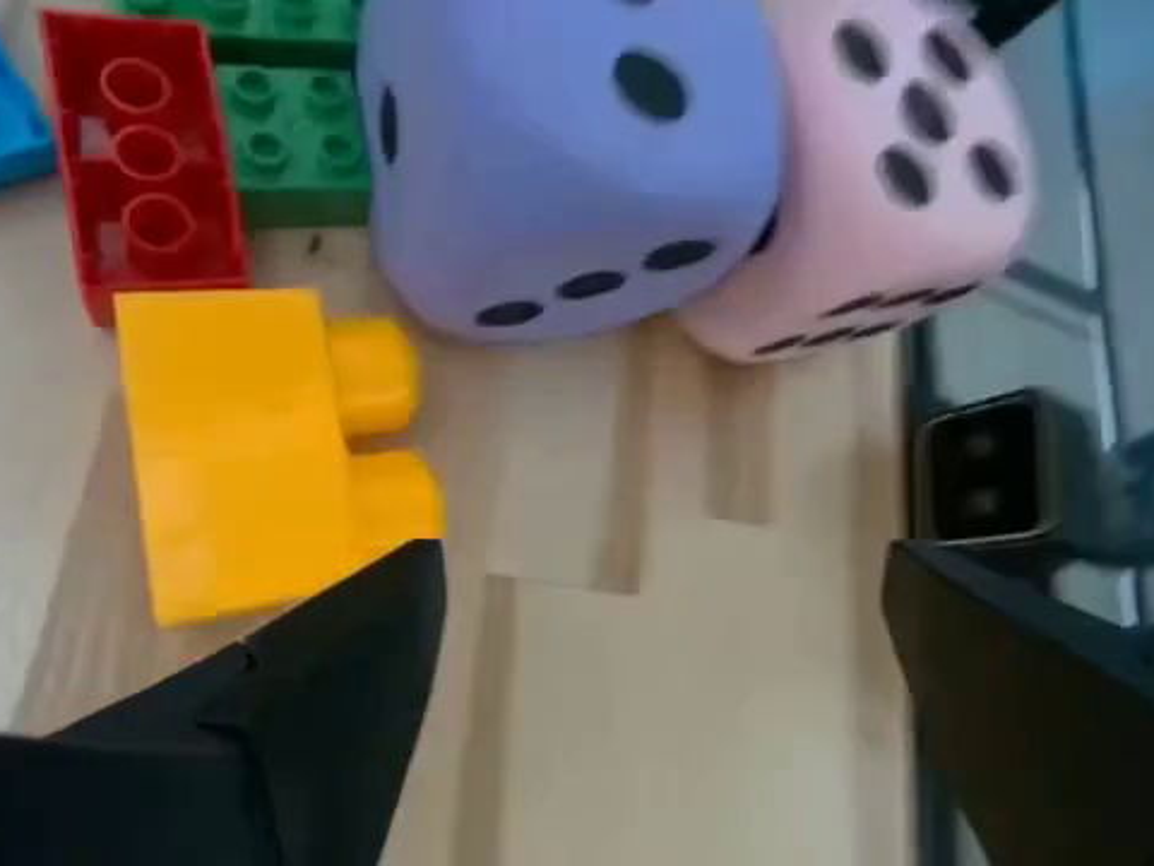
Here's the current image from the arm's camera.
If someone looked at this image through the back of the sheet, on which side of the green brick at pixel <289, 107> would they see the purple die at pixel <578, 119>, left or right?
left

Suppose the camera were aimed squarely at the green brick at pixel <289, 107>. Which way, right or left, should it pan to center the purple die at pixel <578, 119>?
right

